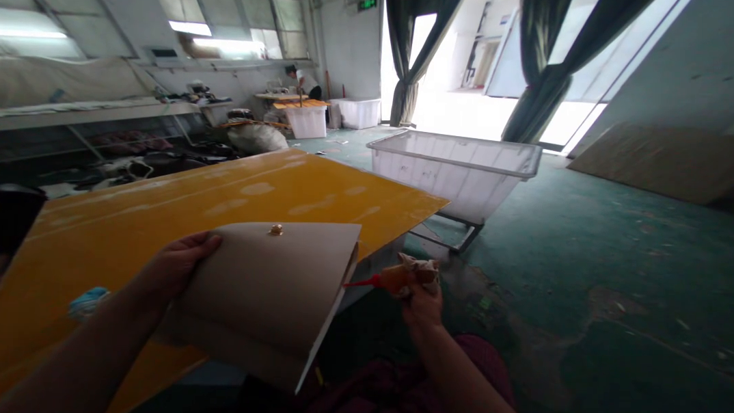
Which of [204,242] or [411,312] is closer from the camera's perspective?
[204,242]

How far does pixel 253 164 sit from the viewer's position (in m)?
0.984

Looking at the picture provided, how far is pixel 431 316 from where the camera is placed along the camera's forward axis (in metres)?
0.352

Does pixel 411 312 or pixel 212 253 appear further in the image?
pixel 411 312

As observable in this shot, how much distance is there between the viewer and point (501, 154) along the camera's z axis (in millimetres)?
1231

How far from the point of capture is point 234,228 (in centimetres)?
31.6

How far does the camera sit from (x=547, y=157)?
11.099 ft

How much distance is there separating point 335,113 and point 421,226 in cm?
400.7

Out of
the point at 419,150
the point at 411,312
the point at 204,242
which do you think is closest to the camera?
the point at 204,242

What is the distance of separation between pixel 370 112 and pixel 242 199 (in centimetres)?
465.3

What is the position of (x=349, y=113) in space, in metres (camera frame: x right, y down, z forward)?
(-0.366, -2.547, 4.331)

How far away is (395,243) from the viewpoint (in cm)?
95.1

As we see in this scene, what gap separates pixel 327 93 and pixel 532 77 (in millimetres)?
4451

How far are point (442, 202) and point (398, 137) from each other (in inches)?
35.99

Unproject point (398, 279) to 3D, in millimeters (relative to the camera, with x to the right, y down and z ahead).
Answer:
(57, 178, 415)

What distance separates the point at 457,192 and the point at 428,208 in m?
0.394

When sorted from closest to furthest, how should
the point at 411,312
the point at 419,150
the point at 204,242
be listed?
the point at 204,242 < the point at 411,312 < the point at 419,150

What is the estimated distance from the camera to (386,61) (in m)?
4.115

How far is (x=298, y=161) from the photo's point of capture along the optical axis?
3.405 ft

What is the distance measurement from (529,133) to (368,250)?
149.98 inches

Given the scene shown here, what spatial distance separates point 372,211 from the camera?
26.82 inches

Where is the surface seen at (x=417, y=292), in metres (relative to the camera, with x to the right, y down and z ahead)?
(0.083, 0.194, 0.385)
